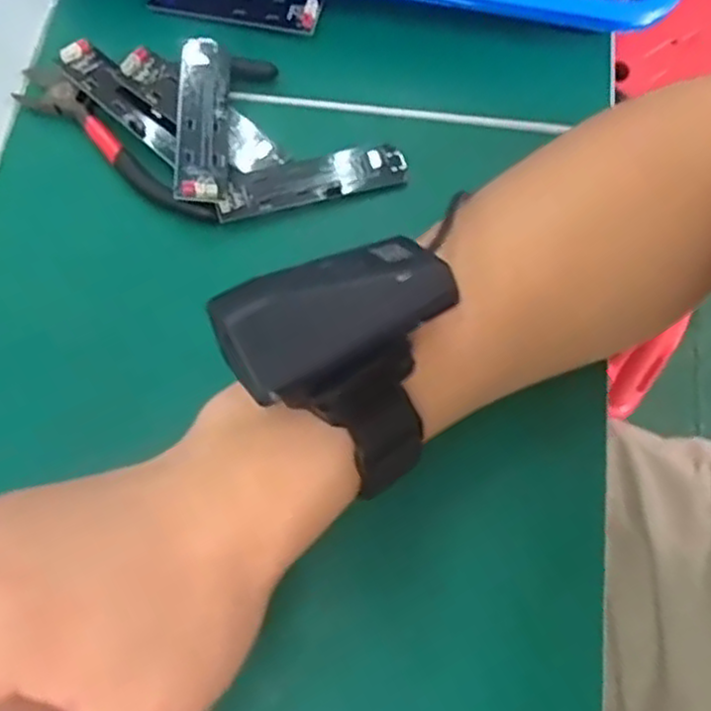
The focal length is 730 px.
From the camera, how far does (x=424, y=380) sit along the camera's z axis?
0.245 metres

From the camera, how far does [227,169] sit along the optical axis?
1.131 feet

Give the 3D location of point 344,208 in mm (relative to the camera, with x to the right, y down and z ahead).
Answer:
(-5, -70, 349)

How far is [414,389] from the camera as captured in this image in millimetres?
242

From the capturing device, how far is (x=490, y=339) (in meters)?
0.257

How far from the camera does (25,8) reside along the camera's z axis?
0.396 metres

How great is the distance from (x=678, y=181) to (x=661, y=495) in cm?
24.2

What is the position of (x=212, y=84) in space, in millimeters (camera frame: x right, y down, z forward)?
(-69, -131, 352)

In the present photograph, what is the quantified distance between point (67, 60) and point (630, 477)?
1.290ft

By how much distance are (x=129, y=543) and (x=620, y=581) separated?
1.126 ft

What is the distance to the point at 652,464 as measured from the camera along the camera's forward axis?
0.455 metres

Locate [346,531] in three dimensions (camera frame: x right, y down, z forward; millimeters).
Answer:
(-4, 76, 318)

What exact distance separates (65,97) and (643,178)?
274 mm

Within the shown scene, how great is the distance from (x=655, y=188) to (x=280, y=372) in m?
0.157

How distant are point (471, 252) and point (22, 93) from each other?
25.8cm

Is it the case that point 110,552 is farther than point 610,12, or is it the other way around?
point 610,12

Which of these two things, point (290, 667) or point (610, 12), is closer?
point (290, 667)

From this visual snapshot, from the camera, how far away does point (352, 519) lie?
0.320m

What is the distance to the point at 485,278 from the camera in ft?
0.838

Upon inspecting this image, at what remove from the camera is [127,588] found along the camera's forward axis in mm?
188

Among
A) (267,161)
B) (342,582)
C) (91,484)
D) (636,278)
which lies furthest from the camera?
(267,161)

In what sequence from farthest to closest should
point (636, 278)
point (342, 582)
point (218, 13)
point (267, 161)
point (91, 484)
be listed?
point (218, 13), point (267, 161), point (342, 582), point (636, 278), point (91, 484)

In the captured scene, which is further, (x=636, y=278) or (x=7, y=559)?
(x=636, y=278)
